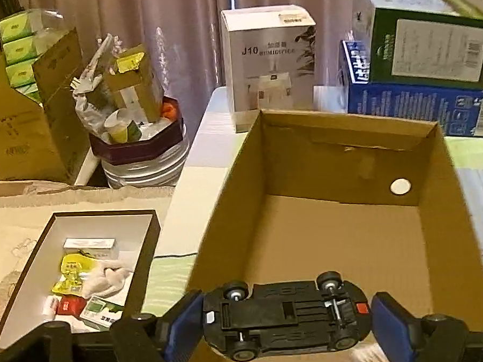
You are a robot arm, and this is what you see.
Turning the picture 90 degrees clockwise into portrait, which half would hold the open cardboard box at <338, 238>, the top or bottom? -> bottom
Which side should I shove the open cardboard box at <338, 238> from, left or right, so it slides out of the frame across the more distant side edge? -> right
